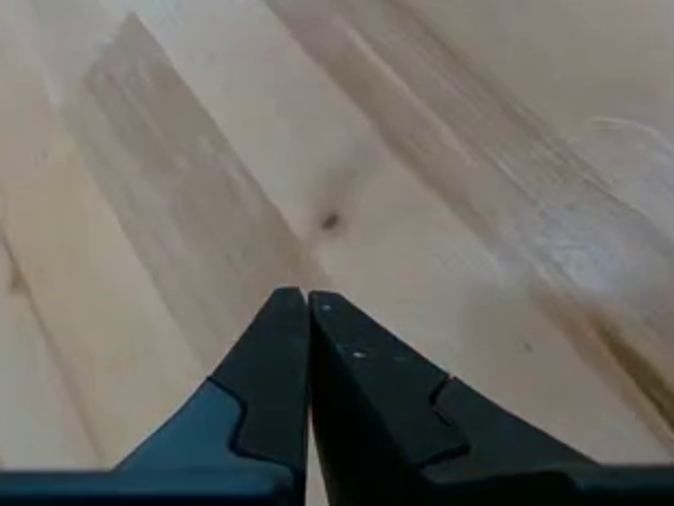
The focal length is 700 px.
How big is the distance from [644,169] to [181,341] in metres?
0.118

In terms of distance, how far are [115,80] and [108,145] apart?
2.0cm

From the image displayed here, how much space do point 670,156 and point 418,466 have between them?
96 millimetres

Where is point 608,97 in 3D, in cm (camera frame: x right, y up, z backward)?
(5.1, 3.0, -14.0)

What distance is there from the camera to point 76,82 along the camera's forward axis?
0.214 meters

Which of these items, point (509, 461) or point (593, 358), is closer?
point (509, 461)

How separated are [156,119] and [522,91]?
10.2 centimetres

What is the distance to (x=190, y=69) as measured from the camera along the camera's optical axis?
191 millimetres

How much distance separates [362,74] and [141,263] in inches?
3.28

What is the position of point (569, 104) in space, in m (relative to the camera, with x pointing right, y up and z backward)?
(0.045, 0.029, -0.143)

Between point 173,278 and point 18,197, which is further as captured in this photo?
point 18,197

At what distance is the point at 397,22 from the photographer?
161 mm

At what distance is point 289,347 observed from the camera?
0.280 feet

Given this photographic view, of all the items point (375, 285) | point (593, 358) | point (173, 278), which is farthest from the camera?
point (173, 278)

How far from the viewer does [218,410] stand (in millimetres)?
69

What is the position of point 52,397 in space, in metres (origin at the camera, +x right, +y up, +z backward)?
(-0.089, -0.045, -0.213)

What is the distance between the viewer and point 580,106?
0.465 ft

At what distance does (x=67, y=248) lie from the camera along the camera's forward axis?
8.37 inches

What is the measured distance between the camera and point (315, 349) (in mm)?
92

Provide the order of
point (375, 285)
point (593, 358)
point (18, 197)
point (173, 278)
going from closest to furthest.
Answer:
point (593, 358) → point (375, 285) → point (173, 278) → point (18, 197)

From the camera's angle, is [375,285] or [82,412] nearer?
[375,285]

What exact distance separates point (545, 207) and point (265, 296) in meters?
0.070

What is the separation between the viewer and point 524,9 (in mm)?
148
